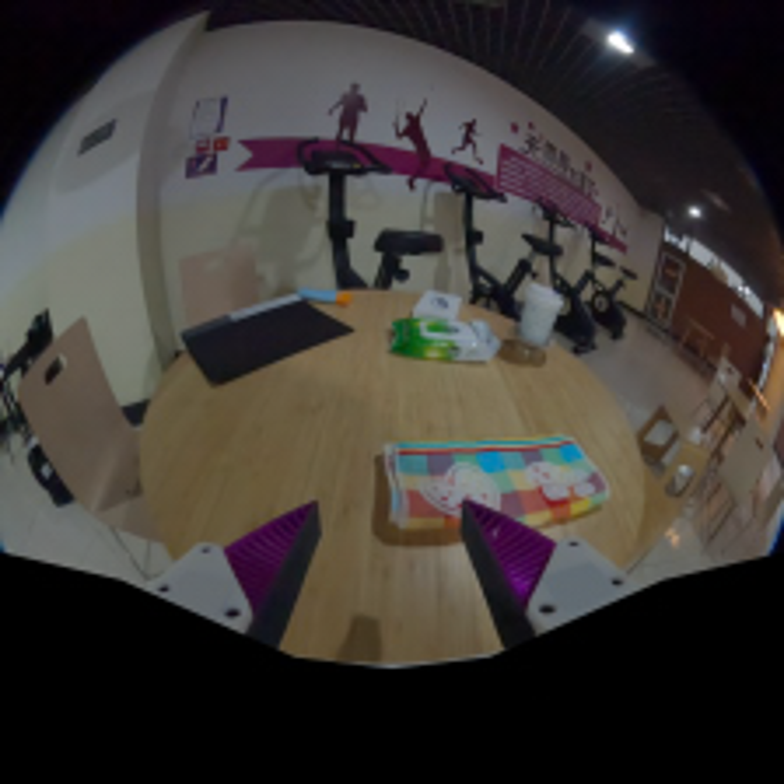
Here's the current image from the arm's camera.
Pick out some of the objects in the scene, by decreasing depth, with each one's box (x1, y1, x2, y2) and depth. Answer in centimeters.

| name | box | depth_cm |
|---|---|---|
| black exercise bike | [298, 136, 444, 290] | 130.1 |
| wooden chair | [178, 245, 259, 326] | 116.3 |
| white tissue pack | [413, 290, 462, 318] | 75.0 |
| green wet wipes package | [388, 318, 500, 360] | 58.3 |
| white plastic cup | [518, 284, 564, 346] | 58.0 |
| black mat | [182, 298, 354, 385] | 52.8 |
| colorful checkered cloth | [385, 438, 609, 528] | 33.5 |

